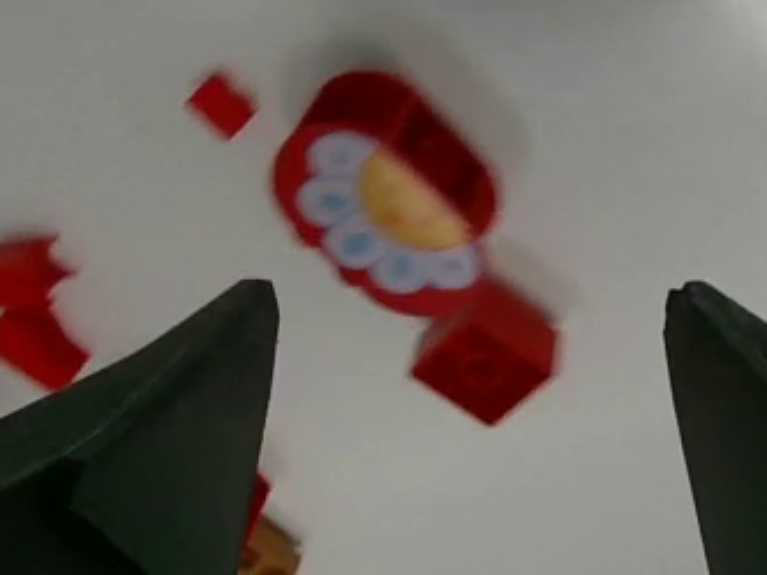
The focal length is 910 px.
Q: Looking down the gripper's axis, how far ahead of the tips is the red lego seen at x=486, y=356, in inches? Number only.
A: 2.0
